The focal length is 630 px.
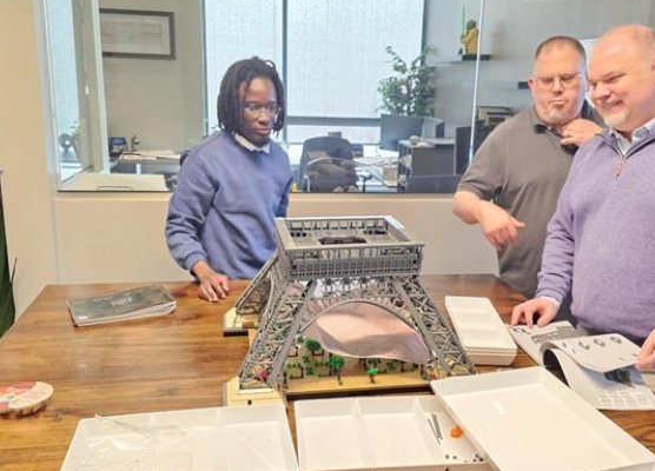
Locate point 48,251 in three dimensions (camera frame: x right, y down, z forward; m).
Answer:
(-1.29, 0.07, 3.01)

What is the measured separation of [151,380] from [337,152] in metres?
2.44

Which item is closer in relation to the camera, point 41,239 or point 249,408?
point 249,408

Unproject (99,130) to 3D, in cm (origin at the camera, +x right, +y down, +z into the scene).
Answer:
(-119, -55, 339)

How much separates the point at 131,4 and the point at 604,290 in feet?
9.09

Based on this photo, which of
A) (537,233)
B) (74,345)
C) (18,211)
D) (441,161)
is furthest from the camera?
(441,161)

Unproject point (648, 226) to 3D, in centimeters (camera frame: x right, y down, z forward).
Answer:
(76, -2, 145)

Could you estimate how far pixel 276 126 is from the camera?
6.78 feet

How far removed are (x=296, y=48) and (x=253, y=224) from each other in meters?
1.81

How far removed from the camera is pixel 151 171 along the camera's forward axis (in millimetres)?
3319

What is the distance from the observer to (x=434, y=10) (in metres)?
3.59

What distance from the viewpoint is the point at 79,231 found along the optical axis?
10.0 feet

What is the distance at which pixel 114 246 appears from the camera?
10.2 feet

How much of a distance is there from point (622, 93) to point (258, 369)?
1067 millimetres

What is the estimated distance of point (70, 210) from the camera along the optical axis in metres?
3.02

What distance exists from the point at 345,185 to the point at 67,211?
1.38 metres

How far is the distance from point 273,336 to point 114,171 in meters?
2.41

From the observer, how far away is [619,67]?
4.86 ft

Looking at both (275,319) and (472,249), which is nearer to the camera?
(275,319)

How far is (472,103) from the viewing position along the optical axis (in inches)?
142

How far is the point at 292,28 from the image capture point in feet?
11.5

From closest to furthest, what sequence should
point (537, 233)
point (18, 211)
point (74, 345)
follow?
point (74, 345) → point (537, 233) → point (18, 211)

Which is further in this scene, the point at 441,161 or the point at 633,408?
the point at 441,161
